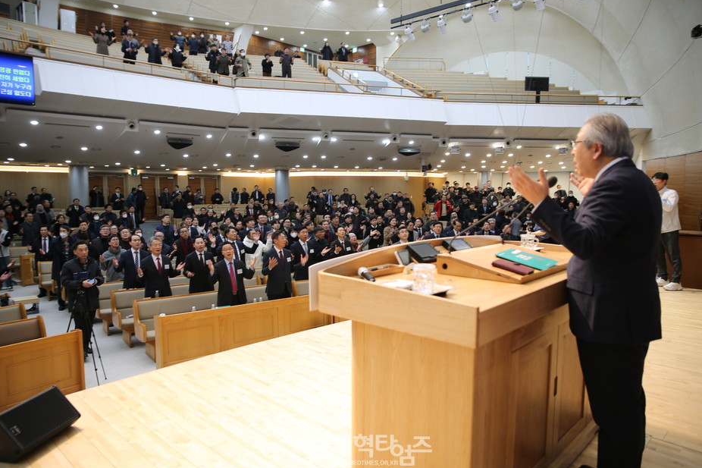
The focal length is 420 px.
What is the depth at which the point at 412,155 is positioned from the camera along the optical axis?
17.1 metres

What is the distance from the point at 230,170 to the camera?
21843mm

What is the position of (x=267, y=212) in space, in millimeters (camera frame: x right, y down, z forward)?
(-2617, -693, 13342)

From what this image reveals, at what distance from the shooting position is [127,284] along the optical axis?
6.17 metres

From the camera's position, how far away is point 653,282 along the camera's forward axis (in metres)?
1.48

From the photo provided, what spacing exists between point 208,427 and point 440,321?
203 cm

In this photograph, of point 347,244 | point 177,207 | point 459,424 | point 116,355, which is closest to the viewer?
point 459,424

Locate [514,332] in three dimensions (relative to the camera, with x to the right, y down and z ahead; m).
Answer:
(0.59, 0.35, 1.52)

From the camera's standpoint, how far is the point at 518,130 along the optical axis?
14360 millimetres

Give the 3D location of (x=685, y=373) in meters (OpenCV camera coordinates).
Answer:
(2.44, 1.02, 3.08)

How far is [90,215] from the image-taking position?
1086cm

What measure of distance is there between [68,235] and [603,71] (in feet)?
62.3

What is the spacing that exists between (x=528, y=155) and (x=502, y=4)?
6682 millimetres

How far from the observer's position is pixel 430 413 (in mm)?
1426

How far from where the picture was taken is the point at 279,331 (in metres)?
5.06

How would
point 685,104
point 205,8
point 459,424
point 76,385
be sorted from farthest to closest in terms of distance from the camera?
1. point 205,8
2. point 685,104
3. point 76,385
4. point 459,424

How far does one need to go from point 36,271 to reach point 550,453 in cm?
1062

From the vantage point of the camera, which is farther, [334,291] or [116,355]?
[116,355]

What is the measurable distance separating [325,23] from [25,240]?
15.9m

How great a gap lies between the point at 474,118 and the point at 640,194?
13.2 m

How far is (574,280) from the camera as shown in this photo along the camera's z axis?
1555 mm

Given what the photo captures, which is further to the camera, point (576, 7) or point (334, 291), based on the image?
point (576, 7)
